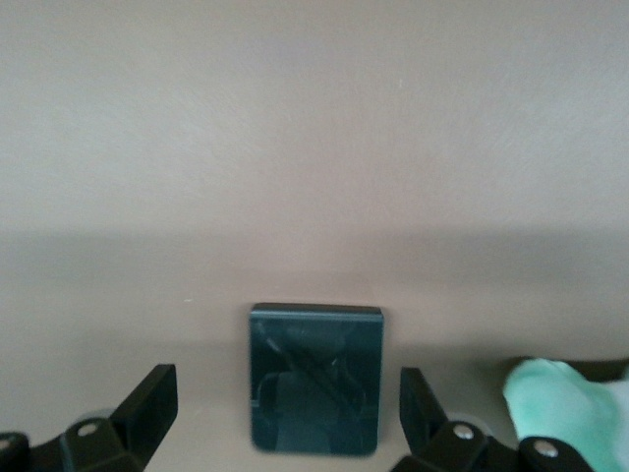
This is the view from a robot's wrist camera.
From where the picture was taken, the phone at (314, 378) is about 8.4in away.
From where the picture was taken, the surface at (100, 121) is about 8.3in away.
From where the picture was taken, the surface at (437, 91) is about 7.8in away.
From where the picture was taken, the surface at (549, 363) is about 8.2in away.
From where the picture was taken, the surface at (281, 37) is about 7.8in away.
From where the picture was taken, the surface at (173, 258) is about 8.6in away.
